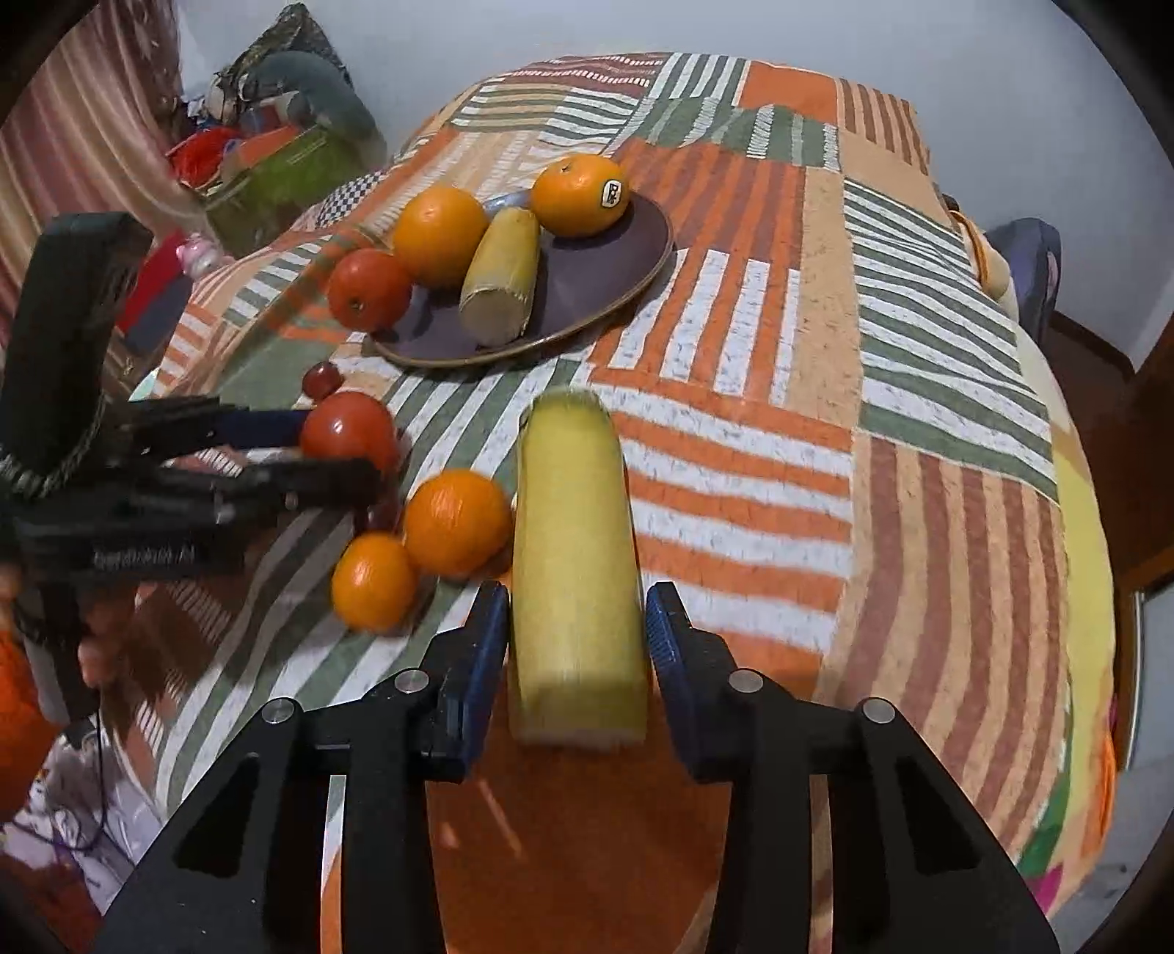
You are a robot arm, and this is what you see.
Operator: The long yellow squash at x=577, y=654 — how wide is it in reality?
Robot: around 35 mm
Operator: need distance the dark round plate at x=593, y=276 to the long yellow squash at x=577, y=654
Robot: around 204 mm
